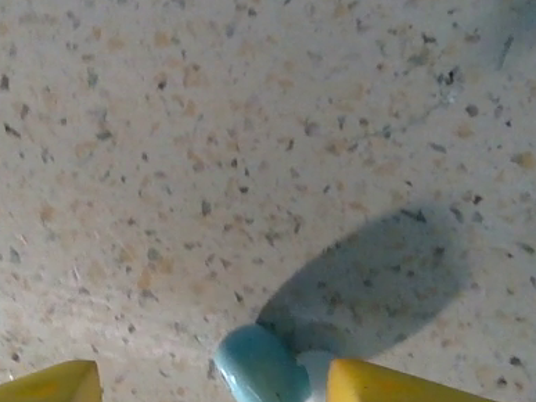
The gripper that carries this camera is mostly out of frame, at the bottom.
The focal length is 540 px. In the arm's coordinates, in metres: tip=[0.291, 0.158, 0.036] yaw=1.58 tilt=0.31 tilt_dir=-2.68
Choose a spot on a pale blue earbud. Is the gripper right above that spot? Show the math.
Pale blue earbud: at (262, 376)
Where the gripper would land: (226, 335)
Gap right in the image ~ 0.008 m
Gap up in the image ~ -0.006 m
Image right, in the arm's axes = (cos(yaw), sin(yaw)) = (cos(1.58), sin(1.58)) = (-0.009, 1.000)
Image up, in the arm's axes = (-sin(yaw), cos(yaw)) = (-1.000, -0.009)
Move = gap right * image right + gap up * image up = 0.008 * (-0.009, 1.000) + (-0.006) * (-1.000, -0.009) = (0.006, 0.008) m
New position = tip + move = (0.291, 0.158) + (0.006, 0.008) = (0.297, 0.166) m
Length of the move = sqrt(0.006**2 + 0.008**2) = 0.010 m
Lined up (within 0.02 m)? 0.010 < 0.02, so yes
